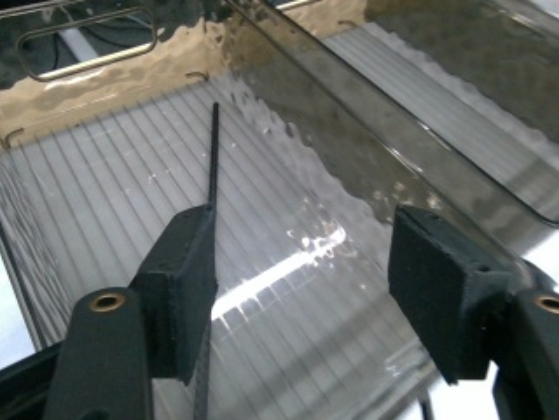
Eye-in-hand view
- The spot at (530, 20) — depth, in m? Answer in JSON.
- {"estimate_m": 0.271}
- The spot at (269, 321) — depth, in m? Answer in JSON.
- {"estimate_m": 0.196}
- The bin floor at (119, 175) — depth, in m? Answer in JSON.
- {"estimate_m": 0.236}
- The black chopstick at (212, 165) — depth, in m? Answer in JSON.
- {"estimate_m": 0.247}
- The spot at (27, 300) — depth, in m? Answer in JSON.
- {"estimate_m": 0.117}
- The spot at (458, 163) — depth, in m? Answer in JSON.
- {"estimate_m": 0.176}
